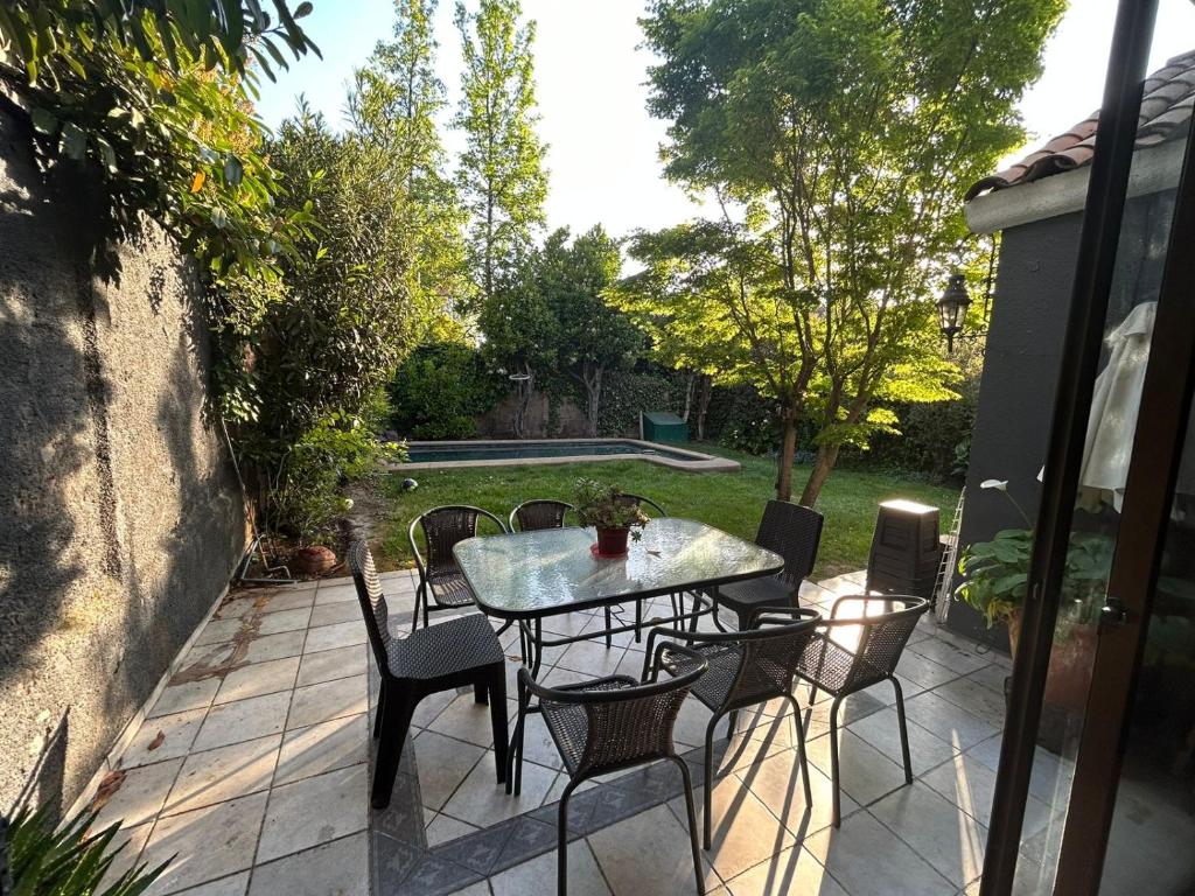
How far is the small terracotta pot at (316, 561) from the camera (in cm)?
393.9
